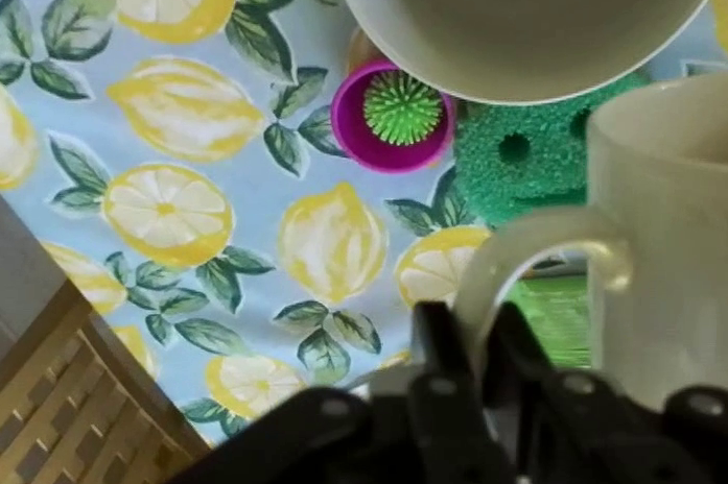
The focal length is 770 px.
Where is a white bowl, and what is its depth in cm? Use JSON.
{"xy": [520, 22], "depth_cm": 33.5}
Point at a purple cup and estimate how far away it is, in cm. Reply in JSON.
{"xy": [395, 160], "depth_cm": 38.4}
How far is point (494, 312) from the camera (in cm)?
15.1
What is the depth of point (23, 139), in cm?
45.2
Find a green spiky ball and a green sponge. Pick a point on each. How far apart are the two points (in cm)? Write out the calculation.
Green spiky ball: at (403, 105), depth ≈ 36.5 cm
Green sponge: at (520, 144), depth ≈ 36.4 cm
Gap across the image ≈ 5.9 cm
Depth gap = 36.5 − 36.4 = 0.1 cm
Straight-line distance = √(gap across the image² + depth gap²) = √(5.9² + 0.1²) = 5.9 cm
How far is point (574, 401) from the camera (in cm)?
12.1
